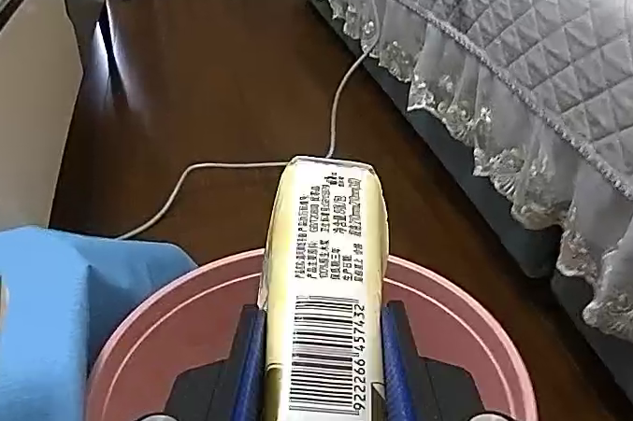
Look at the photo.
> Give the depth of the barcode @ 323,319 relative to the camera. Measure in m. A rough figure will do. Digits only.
0.11
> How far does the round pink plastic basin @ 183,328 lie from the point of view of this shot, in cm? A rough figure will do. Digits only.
37
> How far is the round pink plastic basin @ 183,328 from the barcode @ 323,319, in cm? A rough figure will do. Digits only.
28
